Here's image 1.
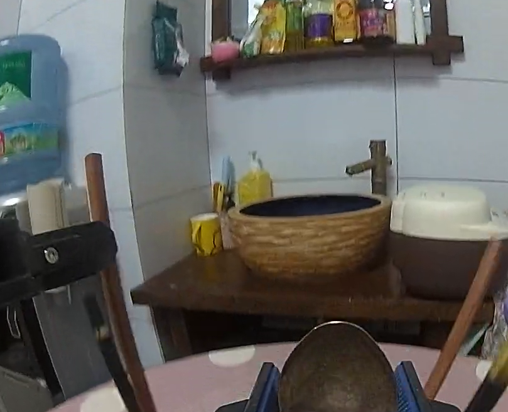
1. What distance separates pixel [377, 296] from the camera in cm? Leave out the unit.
66.9
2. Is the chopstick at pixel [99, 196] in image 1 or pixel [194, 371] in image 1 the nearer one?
chopstick at pixel [99, 196] in image 1
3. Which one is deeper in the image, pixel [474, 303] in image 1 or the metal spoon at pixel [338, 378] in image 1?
pixel [474, 303] in image 1
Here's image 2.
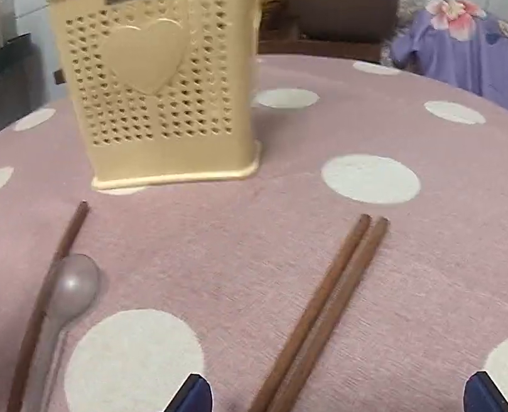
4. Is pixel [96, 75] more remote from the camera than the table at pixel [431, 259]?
yes
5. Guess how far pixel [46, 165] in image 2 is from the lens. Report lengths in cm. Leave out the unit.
34.9
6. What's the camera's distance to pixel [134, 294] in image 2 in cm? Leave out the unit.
19.0
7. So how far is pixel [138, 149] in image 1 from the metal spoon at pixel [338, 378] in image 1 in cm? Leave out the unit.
90.1
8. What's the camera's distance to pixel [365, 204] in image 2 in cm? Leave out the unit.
23.8
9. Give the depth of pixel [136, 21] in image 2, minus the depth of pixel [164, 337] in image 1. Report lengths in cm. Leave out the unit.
-74.1
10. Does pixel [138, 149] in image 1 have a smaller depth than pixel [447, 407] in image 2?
no
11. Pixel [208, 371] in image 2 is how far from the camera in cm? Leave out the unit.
14.9
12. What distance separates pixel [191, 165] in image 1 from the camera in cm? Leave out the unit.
115.6
